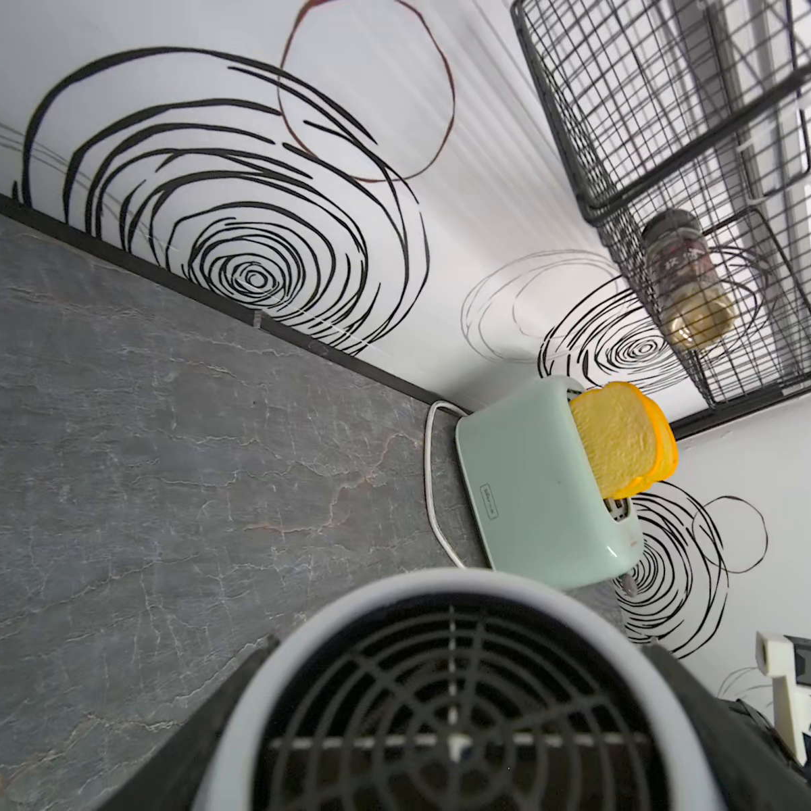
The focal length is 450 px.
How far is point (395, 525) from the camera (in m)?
0.464
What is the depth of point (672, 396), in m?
0.798
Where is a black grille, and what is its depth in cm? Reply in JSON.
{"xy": [455, 705], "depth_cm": 7.0}
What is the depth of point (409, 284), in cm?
46.6
